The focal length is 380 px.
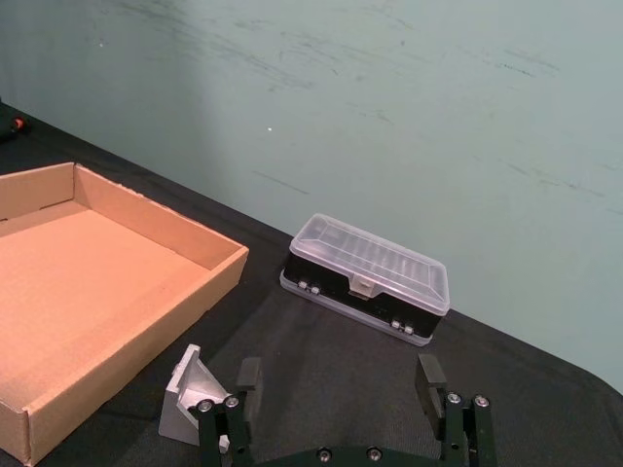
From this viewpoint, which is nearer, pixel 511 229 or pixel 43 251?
pixel 43 251

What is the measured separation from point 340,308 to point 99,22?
2.536 feet

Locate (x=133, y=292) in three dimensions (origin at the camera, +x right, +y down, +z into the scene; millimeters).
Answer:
(-140, 46, 303)

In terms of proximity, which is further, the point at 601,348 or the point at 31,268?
the point at 601,348

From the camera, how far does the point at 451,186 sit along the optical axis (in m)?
0.64

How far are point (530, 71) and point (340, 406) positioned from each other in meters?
0.54

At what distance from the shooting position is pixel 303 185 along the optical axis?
28.66 inches

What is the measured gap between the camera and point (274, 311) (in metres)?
0.34

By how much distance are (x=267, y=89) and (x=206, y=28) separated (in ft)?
0.51

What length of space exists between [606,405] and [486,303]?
1.027ft

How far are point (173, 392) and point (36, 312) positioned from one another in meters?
0.13

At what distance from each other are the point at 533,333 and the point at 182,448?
65.7cm

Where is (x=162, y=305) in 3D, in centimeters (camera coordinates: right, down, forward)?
(-11.7, 5.6, 30.0)

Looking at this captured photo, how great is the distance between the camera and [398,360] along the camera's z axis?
1.090ft

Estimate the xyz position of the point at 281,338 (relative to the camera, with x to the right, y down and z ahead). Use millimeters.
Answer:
(-24, 85, 314)

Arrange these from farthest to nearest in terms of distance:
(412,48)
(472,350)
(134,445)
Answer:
(412,48), (472,350), (134,445)

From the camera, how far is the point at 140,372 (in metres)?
0.24

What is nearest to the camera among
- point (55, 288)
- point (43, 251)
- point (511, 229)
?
point (55, 288)

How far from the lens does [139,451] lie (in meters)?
0.20

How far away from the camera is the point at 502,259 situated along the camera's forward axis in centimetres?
64.8

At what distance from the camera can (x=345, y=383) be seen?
0.29 metres

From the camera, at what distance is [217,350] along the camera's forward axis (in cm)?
28.1

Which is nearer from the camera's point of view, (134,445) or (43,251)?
(134,445)
